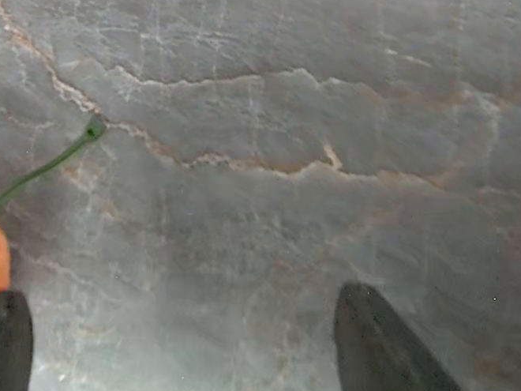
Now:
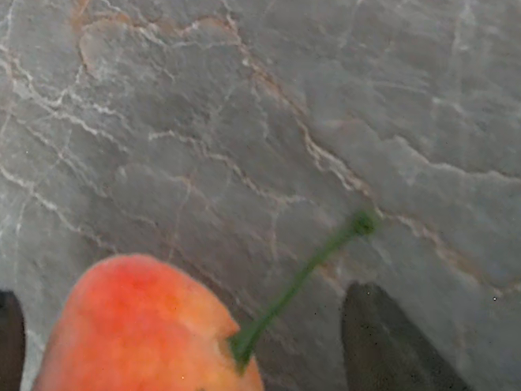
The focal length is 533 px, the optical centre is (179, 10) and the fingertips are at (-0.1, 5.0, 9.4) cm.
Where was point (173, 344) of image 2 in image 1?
out of view
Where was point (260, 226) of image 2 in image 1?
[22, 149]
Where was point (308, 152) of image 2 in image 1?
[55, 88]
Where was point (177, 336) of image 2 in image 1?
out of view
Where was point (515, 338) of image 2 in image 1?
[198, 195]
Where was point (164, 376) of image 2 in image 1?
out of view
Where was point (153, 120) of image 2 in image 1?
out of view
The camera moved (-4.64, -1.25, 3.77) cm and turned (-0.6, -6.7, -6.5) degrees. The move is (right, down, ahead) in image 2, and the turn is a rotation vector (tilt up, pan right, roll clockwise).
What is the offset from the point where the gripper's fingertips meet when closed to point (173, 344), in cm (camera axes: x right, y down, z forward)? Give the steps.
Match in image 1: out of view, so can't triangulate
Depth by eye: about 8.1 cm
Right of the camera: about -0.1 cm
Down from the camera: about 4.8 cm
Offset = (right, down, depth) - fingertips = (-0.1, 4.8, 8.1) - (-0.1, 5.0, 9.4) = (0.0, -0.2, -1.3) cm
Would the fingertips close on that exact spot? yes
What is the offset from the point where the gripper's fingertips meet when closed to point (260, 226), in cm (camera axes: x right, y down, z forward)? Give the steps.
Match in image 1: (22, 149)
Lens distortion: small
Corrected for the turn = (22, 149) rotated by (0.6, 6.7, 6.5) degrees = (74, 125)
Parallax in x = 74 - 260 = -186 px
Pixels from centre = 74 - 179 = -105 px
Depth = (focal length * move right - pixels from centre * move ahead) / parallax = (533 * (-4.64) - (-105) * 3.77) / (-186) = (-2473.12 - (-395.85)) / (-186) = -2077.27 / (-186) = 11.2 cm
Right of the camera: about 1.7 cm
Down from the camera: about 4.2 cm
Offset = (right, down, depth) - fingertips = (1.7, 4.2, 11.2) - (-0.1, 5.0, 9.4) = (1.8, -0.8, 1.8) cm
Would the fingertips close on that exact spot? no
